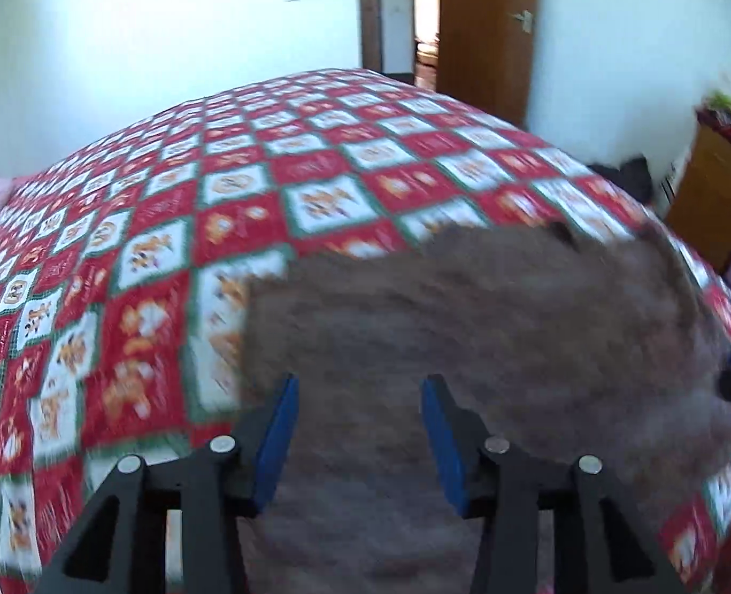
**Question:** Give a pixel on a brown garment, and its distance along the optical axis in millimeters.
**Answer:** [475, 319], 191 mm

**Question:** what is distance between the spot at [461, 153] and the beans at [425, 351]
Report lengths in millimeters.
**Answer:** I can't find the beans in this picture.

